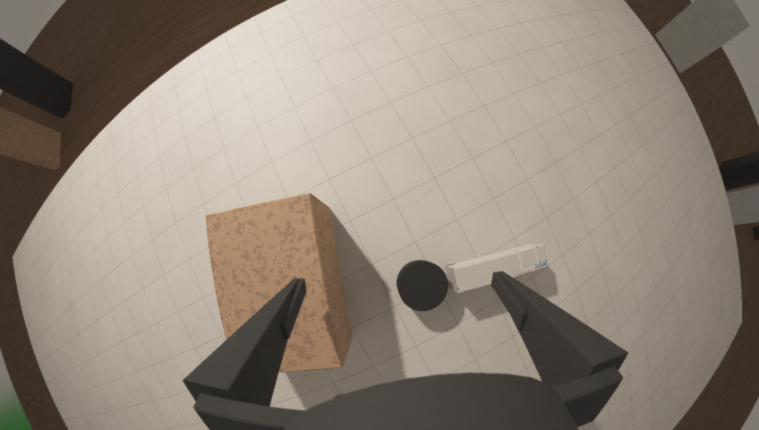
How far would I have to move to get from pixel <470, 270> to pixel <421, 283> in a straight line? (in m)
0.03
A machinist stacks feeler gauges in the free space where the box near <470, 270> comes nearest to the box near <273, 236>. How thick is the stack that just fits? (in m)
0.08
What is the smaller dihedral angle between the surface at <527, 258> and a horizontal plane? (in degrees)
0
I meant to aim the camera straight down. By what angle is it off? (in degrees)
6
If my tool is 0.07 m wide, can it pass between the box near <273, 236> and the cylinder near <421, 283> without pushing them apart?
no
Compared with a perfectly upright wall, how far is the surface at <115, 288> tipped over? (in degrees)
90
